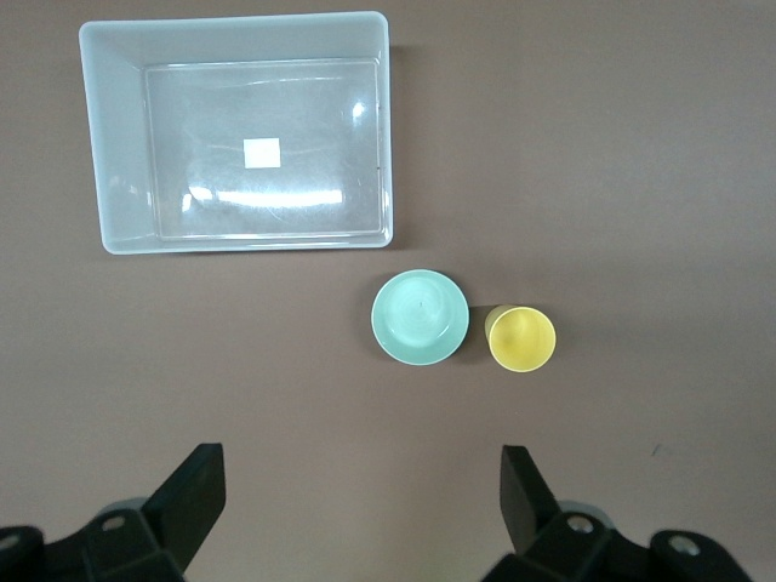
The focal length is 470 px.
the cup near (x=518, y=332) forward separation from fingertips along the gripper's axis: 0.42 m
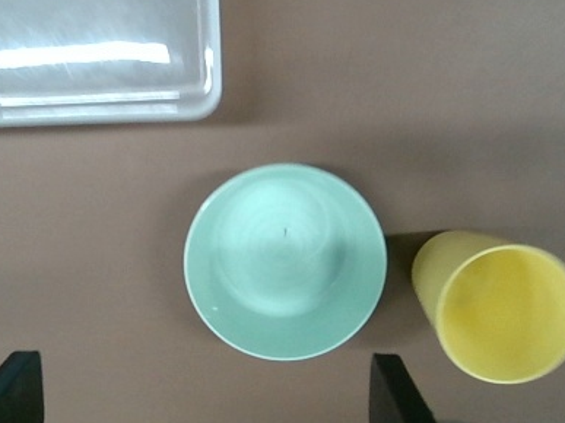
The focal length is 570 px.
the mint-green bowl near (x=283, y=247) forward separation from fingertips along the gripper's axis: 0.21 m
